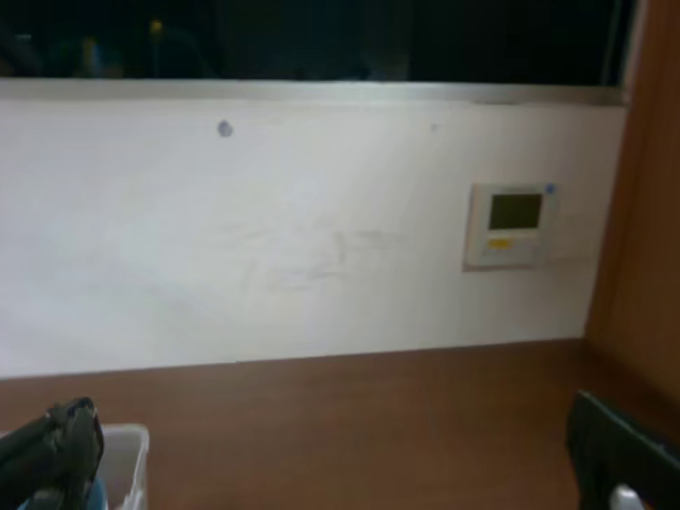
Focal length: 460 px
Operator: Need depth of the surface at (230, 425) from the camera.
Options: 21.3in | 10.8in
Robot: 21.3in
Operator: What depth would a depth sensor at the camera report for the surface at (119, 231)?
Options: 23.2in | 51.7in | 34.6in
Robot: 23.2in
Operator: Is the separation between the surface at (523, 459) and the camera under 10in?
Options: Yes | No
Robot: No
Operator: Quick one: depth of the surface at (529, 145)?
Options: 25.6in | 15.4in
Robot: 25.6in
Operator: What's the distance between the surface at (325, 339) and the surface at (490, 78)?
Options: 17.9in | 9.7in
Robot: 17.9in
Operator: What's the distance to the surface at (432, 156) from the camera position?
Options: 24.9in | 52.4in | 11.8in | 110.1in
Robot: 24.9in
